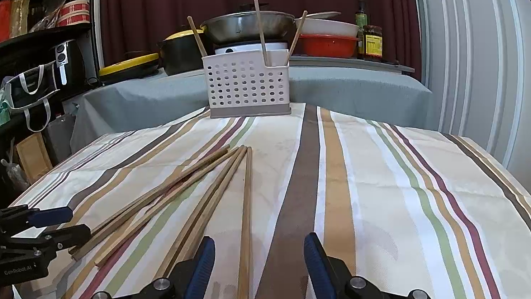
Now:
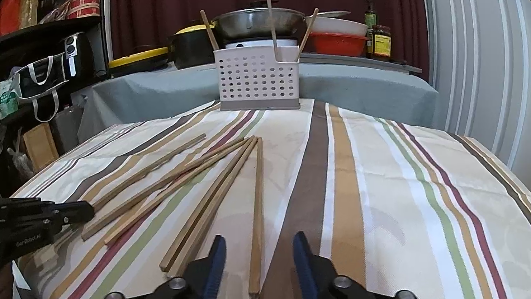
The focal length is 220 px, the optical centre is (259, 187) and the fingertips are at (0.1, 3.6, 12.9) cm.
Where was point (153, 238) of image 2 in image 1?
[143, 257]
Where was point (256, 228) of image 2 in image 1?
[243, 247]
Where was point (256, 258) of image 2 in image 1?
[243, 279]
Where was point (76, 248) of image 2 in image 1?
[70, 273]
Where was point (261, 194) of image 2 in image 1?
[249, 209]
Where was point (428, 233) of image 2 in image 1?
[422, 246]
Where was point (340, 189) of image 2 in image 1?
[332, 201]
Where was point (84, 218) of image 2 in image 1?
[79, 241]
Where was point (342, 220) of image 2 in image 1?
[333, 236]
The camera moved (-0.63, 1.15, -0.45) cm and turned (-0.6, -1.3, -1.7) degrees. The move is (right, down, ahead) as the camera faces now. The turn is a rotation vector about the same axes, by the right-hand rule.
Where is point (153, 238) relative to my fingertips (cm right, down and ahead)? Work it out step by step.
In image 1: (143, 257)
Lens distortion: too large to triangulate
Depth by eye: about 16.1 cm
Right of the camera: about -8.6 cm
Down from the camera: about 4.1 cm
From the fingertips = (right, down, depth) - fingertips = (-8.6, 4.1, 16.1) - (0.1, 3.6, 12.9) = (-8.7, 0.5, 3.2) cm
Would the fingertips close on that exact spot? no
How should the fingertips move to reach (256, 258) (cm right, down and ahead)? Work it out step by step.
In image 1: (243, 279)
Lens distortion: too large to triangulate
Depth by eye: about 13.9 cm
Right of the camera: about -0.2 cm
Down from the camera: about 4.7 cm
From the fingertips = (right, down, depth) - fingertips = (-0.2, 4.7, 13.9) - (0.1, 3.6, 12.9) = (-0.3, 1.1, 1.0) cm
Would the fingertips close on that exact spot? maybe
